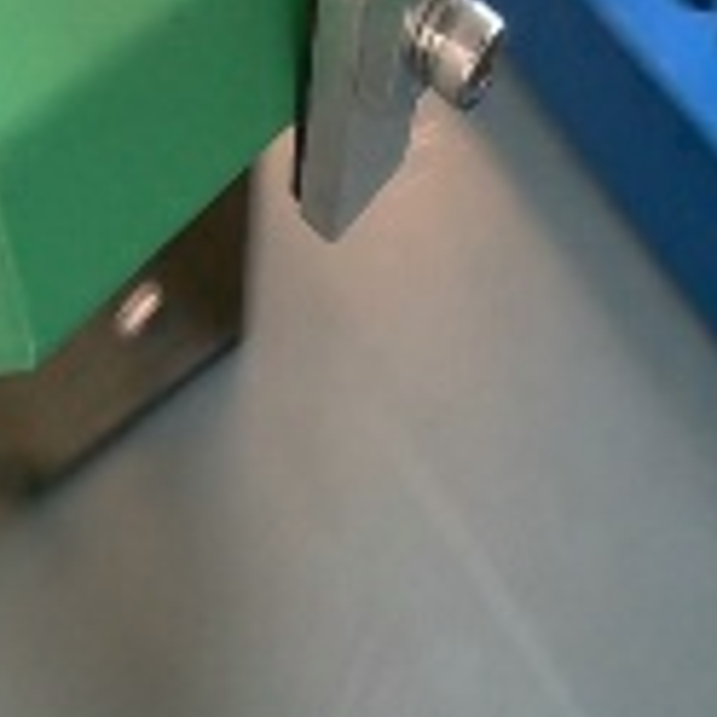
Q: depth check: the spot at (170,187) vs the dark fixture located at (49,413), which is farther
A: dark fixture located at (49,413)
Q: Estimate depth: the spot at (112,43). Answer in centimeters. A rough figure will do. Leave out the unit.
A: 10
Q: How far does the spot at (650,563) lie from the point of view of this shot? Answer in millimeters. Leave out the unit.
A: 310
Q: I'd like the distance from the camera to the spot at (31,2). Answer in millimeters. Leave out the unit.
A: 104
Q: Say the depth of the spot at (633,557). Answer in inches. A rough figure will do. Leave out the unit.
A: 12
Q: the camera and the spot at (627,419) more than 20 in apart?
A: no
